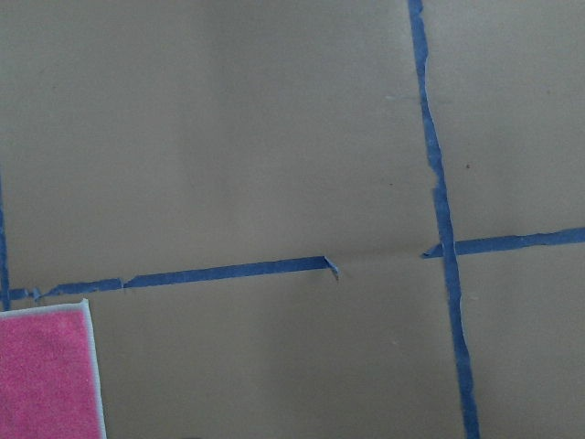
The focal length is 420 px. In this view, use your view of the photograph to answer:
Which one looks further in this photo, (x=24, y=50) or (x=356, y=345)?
(x=24, y=50)

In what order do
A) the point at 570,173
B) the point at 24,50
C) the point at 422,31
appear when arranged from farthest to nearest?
the point at 24,50 > the point at 422,31 > the point at 570,173

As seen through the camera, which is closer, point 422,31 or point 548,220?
point 548,220

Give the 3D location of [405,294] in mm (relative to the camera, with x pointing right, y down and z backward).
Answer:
(83, 57, -316)

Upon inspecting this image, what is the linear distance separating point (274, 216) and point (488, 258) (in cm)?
16.3

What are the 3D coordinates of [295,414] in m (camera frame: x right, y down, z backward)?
(0.002, 0.154, -0.331)

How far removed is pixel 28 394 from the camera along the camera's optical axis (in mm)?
387

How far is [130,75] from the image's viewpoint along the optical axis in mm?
379

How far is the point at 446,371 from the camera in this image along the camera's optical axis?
0.307m

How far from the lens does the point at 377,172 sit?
32.4 centimetres

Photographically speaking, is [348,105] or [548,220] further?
[348,105]

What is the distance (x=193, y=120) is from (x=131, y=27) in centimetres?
10.8

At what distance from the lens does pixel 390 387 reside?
1.035 ft

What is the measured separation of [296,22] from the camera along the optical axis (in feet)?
1.130

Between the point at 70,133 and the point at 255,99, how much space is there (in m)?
0.181

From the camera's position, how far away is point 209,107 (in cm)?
35.9

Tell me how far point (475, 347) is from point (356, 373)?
88 mm

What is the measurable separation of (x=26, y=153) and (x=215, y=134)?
0.195 m

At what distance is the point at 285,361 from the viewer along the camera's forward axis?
13.19 inches

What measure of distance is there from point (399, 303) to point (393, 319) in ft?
0.044

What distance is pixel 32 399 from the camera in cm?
38.6

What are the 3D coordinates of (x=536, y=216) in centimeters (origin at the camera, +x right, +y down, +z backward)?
(17.1, -0.1, -29.7)

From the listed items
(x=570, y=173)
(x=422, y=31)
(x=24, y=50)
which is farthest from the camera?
(x=24, y=50)
